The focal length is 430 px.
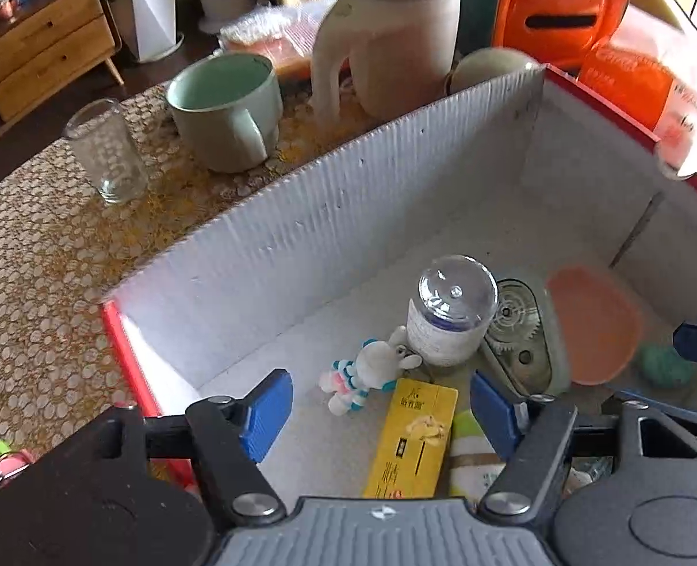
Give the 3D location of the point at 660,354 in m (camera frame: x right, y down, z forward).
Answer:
(0.192, 0.046, 0.213)

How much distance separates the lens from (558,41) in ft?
1.076

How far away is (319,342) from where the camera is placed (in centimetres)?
24.7

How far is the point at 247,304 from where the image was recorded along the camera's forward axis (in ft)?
0.695

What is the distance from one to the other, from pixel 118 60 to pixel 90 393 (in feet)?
5.341

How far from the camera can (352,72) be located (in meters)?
0.314

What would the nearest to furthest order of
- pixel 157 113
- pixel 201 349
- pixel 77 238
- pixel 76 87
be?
1. pixel 201 349
2. pixel 77 238
3. pixel 157 113
4. pixel 76 87

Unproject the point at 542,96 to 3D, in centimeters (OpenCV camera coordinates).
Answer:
(11.9, -11.7, 23.1)

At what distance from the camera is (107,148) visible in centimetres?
28.9

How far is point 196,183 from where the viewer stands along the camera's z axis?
13.10 inches

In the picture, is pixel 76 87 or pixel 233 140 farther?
pixel 76 87

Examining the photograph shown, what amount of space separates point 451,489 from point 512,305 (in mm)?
100

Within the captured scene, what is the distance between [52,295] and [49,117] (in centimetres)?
147.8

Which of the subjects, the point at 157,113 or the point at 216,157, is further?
the point at 157,113

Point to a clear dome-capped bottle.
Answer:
(447, 314)

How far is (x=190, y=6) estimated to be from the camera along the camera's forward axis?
142.8 cm

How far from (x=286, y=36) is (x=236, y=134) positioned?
6.26 inches

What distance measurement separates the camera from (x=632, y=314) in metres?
0.215
